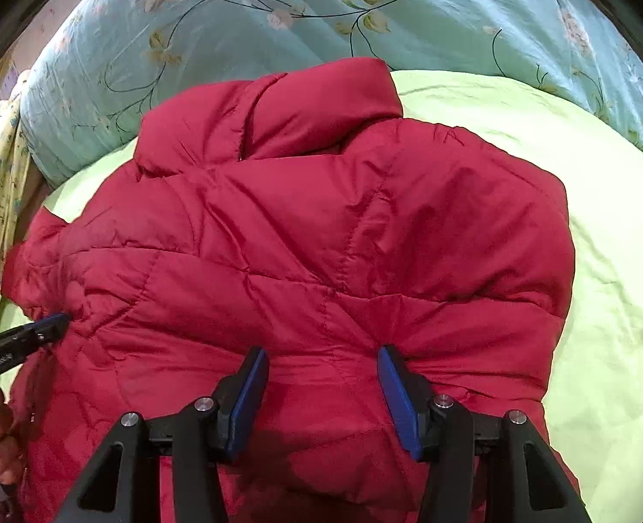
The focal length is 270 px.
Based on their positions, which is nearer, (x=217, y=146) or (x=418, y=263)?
(x=418, y=263)

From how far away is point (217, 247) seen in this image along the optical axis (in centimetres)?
11.9

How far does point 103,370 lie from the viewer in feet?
0.321

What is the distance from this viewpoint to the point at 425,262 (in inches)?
4.17

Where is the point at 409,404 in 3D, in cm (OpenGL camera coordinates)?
(2.8, -4.5, -7.2)

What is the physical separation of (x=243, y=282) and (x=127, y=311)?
0.066 metres

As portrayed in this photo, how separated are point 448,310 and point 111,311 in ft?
0.542

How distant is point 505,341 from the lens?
0.088m

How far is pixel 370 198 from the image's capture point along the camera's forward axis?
0.112m

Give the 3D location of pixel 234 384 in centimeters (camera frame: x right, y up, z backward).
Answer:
(-3.0, -4.2, -8.1)

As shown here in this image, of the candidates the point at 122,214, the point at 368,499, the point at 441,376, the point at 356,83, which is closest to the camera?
the point at 368,499

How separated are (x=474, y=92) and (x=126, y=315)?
35.1cm

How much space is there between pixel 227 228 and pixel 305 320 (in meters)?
0.058

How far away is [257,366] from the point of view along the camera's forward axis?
9.3cm

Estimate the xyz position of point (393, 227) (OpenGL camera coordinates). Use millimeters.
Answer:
(30, 14, -107)

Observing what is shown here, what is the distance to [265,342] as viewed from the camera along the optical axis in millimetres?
111

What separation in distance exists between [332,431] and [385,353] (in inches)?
1.48

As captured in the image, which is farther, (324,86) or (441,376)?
(324,86)

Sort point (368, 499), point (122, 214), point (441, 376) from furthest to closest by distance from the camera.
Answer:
1. point (122, 214)
2. point (441, 376)
3. point (368, 499)

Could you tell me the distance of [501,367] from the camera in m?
0.085

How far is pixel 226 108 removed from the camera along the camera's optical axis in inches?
7.79

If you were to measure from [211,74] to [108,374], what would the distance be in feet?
1.137

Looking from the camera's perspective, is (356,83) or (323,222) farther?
(356,83)
